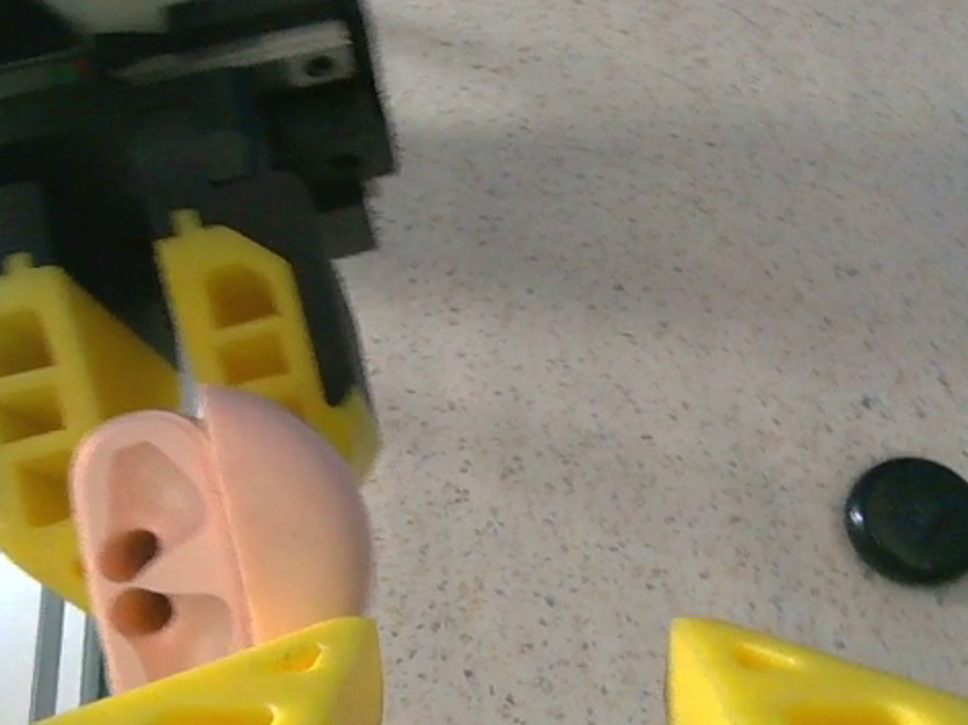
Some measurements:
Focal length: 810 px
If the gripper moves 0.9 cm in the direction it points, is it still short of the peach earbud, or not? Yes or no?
Yes
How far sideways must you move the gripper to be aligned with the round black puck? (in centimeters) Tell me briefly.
Something like 14.3 cm to the right.
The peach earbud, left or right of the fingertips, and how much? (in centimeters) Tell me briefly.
For the peach earbud: 4.7 cm to the left.
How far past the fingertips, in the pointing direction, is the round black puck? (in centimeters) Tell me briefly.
Roughly 16.7 cm ahead of the tips.
